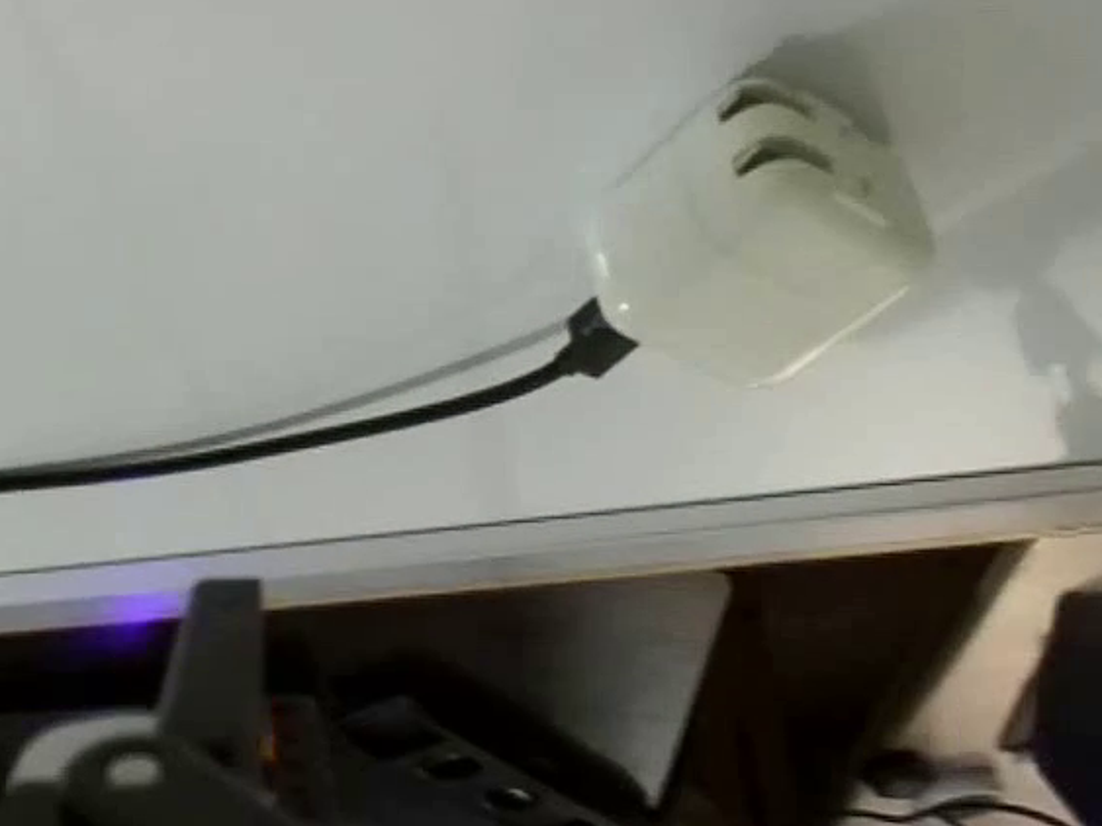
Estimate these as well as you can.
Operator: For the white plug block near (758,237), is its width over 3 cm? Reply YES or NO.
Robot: YES
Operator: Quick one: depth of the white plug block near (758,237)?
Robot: 0.240 m
